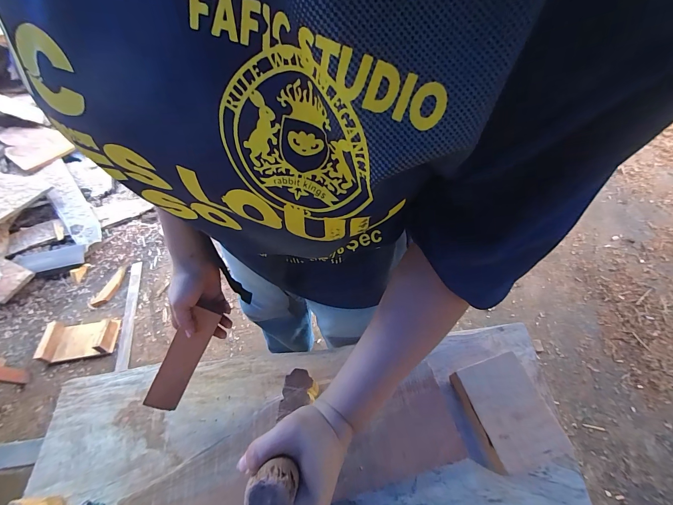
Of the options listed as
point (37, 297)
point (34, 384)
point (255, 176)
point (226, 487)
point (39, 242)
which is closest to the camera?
point (255, 176)

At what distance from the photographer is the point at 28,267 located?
1475 millimetres

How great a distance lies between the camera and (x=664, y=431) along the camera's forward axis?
3.575 ft

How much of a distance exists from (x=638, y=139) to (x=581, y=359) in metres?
1.450

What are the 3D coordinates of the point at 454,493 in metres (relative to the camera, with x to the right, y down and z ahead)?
(0.177, 0.361, 0.454)

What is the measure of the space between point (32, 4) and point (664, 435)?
177.9cm

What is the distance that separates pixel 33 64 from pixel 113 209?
1.954 m

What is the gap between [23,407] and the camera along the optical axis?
3.844ft

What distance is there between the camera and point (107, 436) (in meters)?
0.509

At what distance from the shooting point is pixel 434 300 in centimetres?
28.2

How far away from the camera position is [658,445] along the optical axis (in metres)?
1.065

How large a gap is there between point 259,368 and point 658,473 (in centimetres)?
141.5

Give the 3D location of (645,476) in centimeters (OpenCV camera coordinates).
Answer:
(102.9, 74.5, 101.0)

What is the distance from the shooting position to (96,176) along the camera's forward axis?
6.013 ft

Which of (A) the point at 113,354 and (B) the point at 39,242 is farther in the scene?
(B) the point at 39,242

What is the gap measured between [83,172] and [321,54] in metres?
2.297

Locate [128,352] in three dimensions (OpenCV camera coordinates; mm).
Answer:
(-861, 412, 1255)

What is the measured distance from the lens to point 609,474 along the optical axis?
1005 mm

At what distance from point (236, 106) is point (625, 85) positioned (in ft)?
0.536

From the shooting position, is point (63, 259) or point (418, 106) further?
point (63, 259)

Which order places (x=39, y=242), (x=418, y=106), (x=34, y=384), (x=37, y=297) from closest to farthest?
(x=418, y=106)
(x=34, y=384)
(x=37, y=297)
(x=39, y=242)

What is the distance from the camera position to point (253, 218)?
0.195 metres

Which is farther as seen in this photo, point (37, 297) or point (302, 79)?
point (37, 297)
